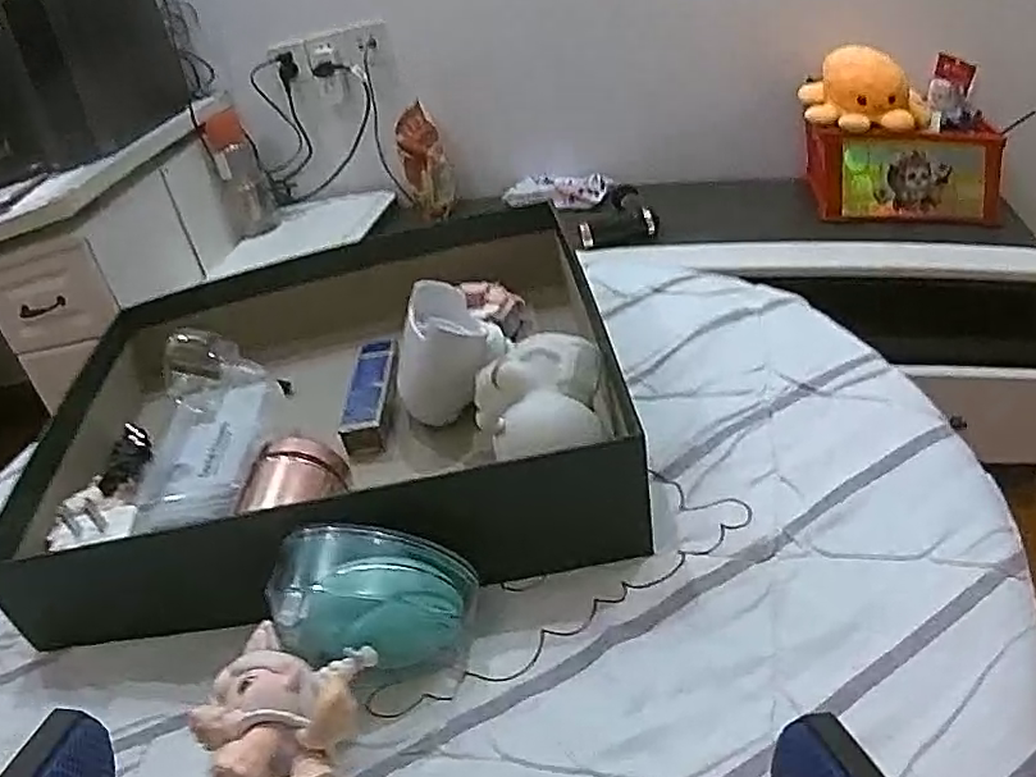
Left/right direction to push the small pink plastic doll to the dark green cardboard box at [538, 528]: right.
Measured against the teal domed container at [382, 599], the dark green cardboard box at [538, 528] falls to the right in the image.
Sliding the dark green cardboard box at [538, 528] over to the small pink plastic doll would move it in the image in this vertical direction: down.
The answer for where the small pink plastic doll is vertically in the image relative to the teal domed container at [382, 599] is down.
